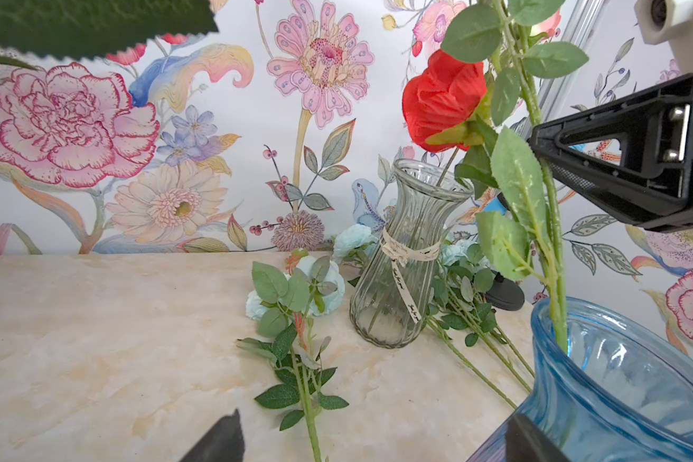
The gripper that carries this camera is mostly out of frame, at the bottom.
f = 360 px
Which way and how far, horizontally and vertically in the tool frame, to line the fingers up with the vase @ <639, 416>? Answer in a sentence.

In the gripper's own frame, pointing the fingers straight at the vase @ <639, 416> calls for a shift of 103 mm to the right and 34 mm down.

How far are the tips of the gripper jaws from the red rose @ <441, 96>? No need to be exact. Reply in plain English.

Straight-line range from the fingertips to the red rose @ <441, 96>: 223 mm.

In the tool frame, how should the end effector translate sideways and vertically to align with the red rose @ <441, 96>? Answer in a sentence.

In the gripper's own frame, pointing the fingers straight at the red rose @ <441, 96> calls for a shift of 48 mm to the right and 56 mm up.

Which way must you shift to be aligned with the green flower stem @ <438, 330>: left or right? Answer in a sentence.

To center on the green flower stem @ <438, 330>, the arm must translate right.

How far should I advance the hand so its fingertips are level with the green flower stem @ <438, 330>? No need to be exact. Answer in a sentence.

Only counting the approach direction, the green flower stem @ <438, 330> is forward of the fingertip plane by 335 mm.

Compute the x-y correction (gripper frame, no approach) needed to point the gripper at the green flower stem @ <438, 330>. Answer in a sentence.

The sideways and vertical offset from the gripper's axis to the green flower stem @ <438, 330> is 91 mm to the right and 256 mm down.

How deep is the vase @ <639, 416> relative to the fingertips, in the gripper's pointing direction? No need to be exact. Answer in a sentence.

In the pointing direction, the distance still to close between the jaws and the vase @ <639, 416> is 32 mm.

